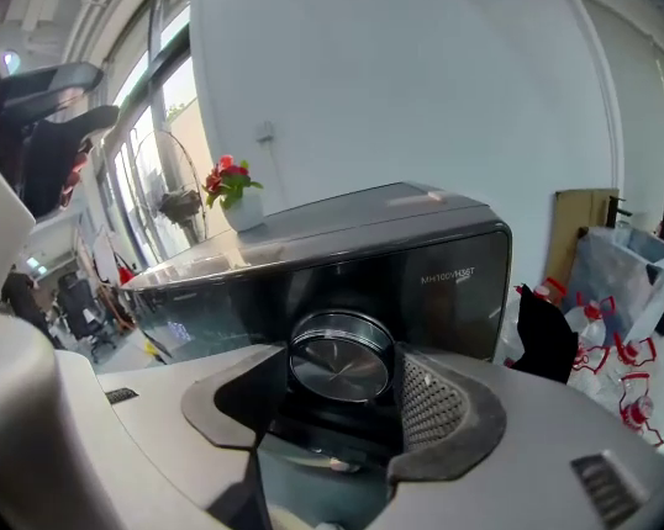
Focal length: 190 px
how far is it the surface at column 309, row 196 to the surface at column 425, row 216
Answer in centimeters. 81.1cm
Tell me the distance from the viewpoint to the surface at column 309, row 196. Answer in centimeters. 85.4cm
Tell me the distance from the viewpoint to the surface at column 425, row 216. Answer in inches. 4.7in
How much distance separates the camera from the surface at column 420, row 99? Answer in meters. 0.538m
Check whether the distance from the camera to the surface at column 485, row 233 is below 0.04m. No
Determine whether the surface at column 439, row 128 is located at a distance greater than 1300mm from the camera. No
